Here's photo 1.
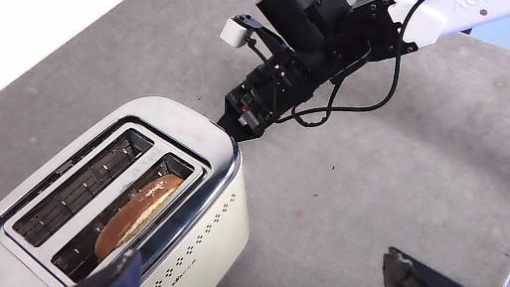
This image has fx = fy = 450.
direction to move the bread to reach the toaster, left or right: left
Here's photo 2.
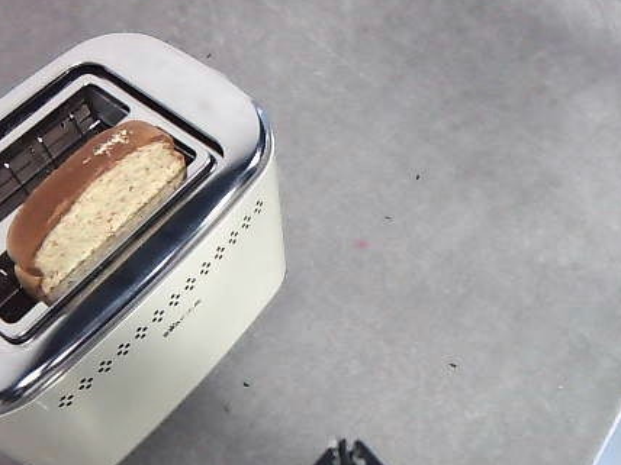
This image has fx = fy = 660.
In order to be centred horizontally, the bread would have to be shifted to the right.
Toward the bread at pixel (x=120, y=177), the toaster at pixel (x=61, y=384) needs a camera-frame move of 3.9 cm right, 10.3 cm up and 2.5 cm back.
